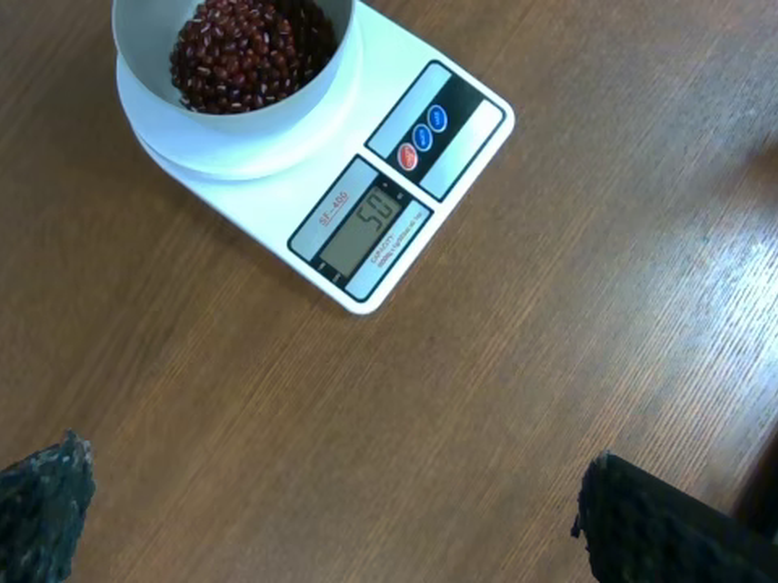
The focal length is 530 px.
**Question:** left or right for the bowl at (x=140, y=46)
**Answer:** To line up with the bowl at (x=140, y=46), the gripper must shift left.

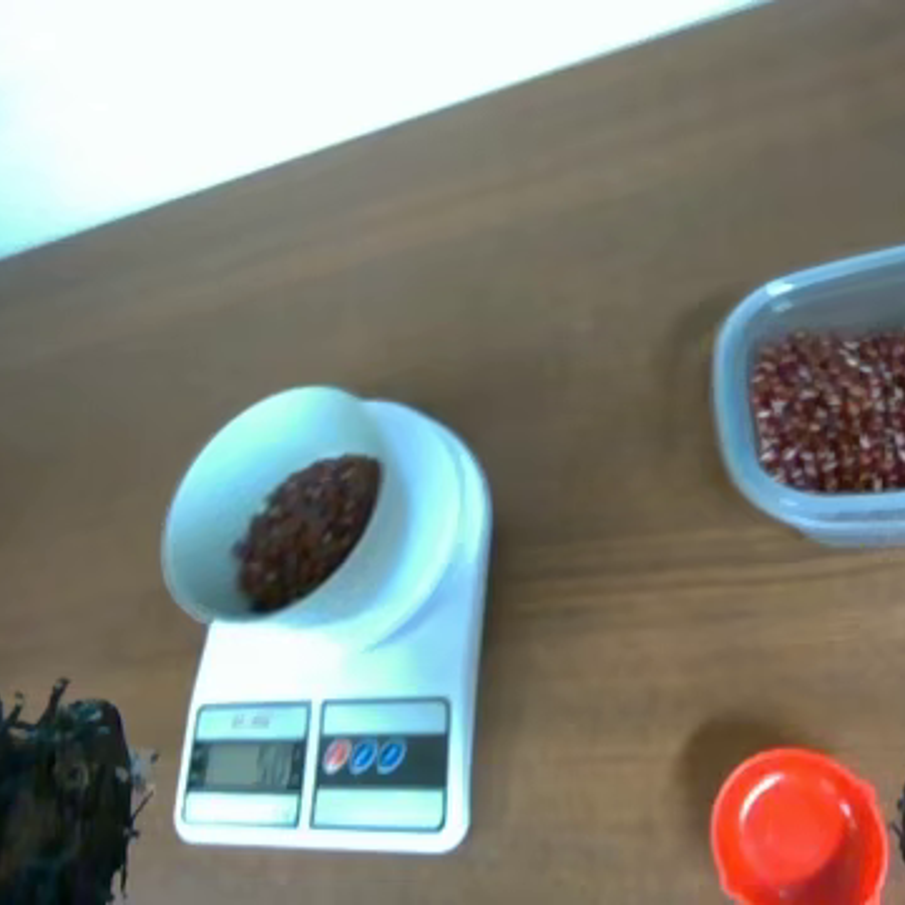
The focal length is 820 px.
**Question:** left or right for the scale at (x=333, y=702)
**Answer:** To line up with the scale at (x=333, y=702), the gripper must shift left.

